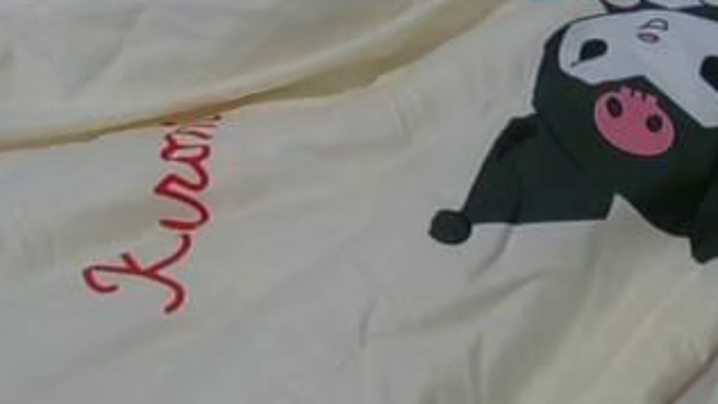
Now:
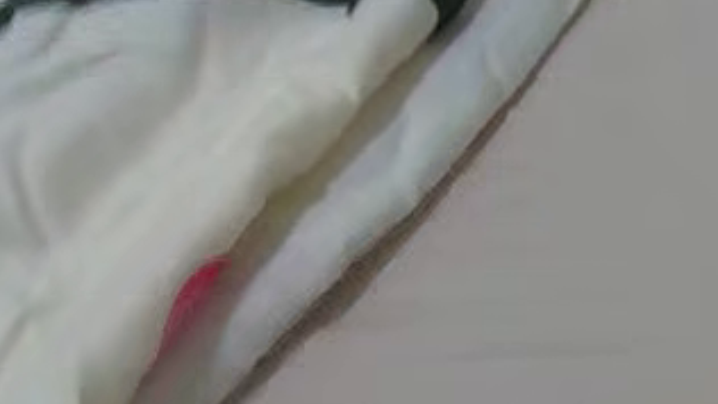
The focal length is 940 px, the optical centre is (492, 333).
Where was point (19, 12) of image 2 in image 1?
[476, 227]
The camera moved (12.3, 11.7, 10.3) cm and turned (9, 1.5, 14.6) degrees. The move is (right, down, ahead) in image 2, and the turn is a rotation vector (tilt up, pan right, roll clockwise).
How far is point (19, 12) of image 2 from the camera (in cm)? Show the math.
Same point in image 1: (476, 227)
Lens distortion: small
Corrected for the turn = (476, 227) rotated by (-9, -1.5, -14.6) degrees = (444, 384)
Shift in x = 444 − 19 = 425 px
Pixels from centre = 444 − 492 = -48 px
Depth = (focal length × move right − pixels from centre × move ahead) / shift = (940 × 12.3 − (-48) × 10.3) / 425 = (11562 − (-494.4)) / 425 = 12056.4 / 425 = 28.4 cm
